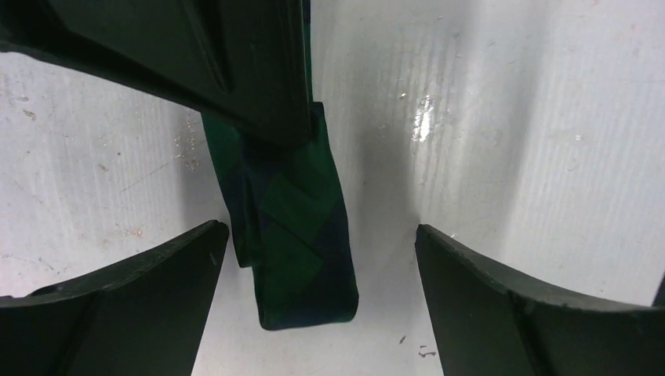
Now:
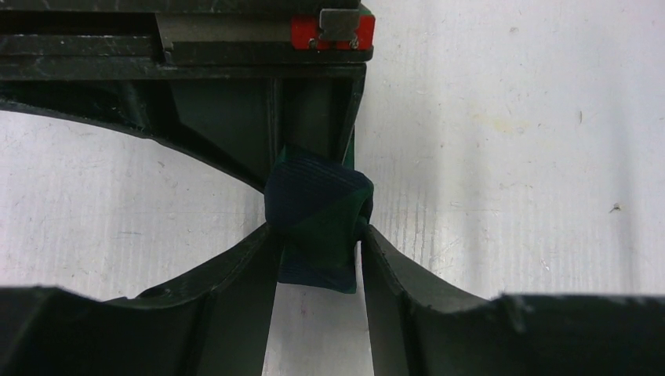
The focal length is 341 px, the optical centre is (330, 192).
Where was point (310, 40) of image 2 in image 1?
moved
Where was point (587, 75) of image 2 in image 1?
out of view
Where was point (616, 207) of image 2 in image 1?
out of view
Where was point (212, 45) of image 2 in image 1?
moved
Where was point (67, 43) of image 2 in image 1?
out of view
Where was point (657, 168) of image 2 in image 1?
out of view
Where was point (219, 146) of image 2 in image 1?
moved
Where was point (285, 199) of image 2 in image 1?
moved
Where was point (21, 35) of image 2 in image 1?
out of view
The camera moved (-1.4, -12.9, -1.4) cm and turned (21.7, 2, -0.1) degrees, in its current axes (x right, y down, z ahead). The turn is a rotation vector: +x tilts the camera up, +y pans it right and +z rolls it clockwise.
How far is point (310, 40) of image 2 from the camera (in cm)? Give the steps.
Same point in image 1: it moved, so can't triangulate
Depth ≈ 7.9 cm
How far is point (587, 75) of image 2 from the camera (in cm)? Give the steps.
Same point in image 1: out of view, so can't triangulate
Depth ≈ 17.8 cm
